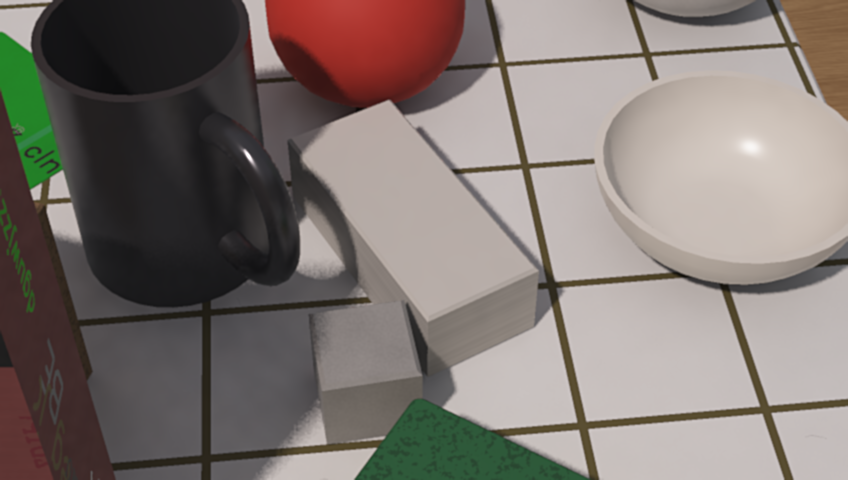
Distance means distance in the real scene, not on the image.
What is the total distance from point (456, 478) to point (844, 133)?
0.200 metres

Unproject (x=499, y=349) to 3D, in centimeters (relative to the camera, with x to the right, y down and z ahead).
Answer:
(2.5, 3.6, 46.0)

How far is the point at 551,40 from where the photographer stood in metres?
0.569

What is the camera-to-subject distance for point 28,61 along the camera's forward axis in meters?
0.559

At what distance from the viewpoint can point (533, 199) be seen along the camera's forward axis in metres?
0.507

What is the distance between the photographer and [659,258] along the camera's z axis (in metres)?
0.460

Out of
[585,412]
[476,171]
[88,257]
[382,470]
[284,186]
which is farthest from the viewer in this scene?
[476,171]

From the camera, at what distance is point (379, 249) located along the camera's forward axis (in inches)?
17.68

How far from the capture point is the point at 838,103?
1.514 meters

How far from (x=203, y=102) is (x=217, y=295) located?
0.278 ft

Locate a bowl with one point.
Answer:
(726, 175)

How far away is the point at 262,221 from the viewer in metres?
0.474

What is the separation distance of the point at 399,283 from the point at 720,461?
0.374 feet

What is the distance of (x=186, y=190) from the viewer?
434 mm

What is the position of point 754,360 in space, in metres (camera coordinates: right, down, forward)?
(0.109, 0.040, 0.456)

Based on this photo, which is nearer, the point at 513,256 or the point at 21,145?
the point at 513,256

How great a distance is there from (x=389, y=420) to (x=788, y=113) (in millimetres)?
191

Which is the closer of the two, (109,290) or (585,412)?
(585,412)

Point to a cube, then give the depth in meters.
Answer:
[364,369], 0.416 meters
